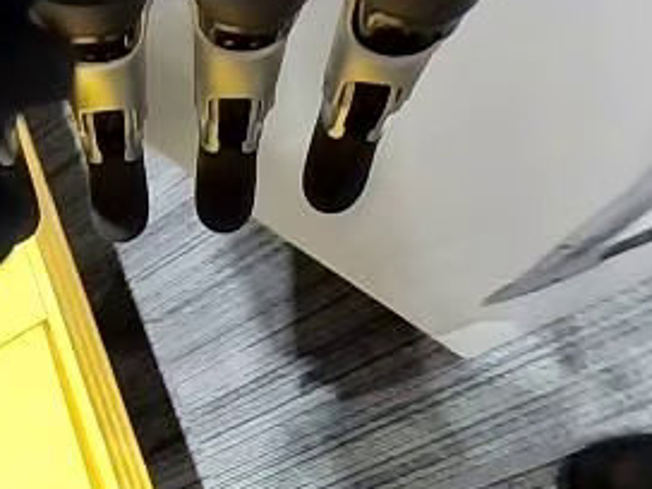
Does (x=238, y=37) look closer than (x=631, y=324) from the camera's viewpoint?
Yes

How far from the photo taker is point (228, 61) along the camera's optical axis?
0.431ft

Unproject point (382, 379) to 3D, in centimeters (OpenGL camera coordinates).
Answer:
(4.4, -11.0, -59.7)

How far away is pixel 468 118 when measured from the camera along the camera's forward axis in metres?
0.24

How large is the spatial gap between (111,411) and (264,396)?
17.8 centimetres

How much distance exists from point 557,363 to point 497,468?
0.09m

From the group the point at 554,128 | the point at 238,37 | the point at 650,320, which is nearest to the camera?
the point at 238,37

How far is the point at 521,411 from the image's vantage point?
564mm

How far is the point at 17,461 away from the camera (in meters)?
0.44

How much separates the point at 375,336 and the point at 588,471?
0.18m

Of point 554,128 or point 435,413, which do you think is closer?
point 554,128

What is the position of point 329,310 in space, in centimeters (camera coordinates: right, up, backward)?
(0.2, -5.6, -62.3)

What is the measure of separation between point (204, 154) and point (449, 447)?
1.539ft

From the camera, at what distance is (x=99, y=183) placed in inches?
5.73

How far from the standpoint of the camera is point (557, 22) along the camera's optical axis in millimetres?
207

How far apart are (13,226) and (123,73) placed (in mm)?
67

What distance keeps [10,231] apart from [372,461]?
55.9cm

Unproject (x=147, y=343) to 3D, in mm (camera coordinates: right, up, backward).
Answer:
(-170, -94, -673)

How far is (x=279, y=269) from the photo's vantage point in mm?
644

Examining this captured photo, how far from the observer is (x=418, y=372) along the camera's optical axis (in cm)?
59.0

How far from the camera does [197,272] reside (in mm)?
671

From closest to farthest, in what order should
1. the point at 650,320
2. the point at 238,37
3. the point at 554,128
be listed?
the point at 238,37 → the point at 554,128 → the point at 650,320
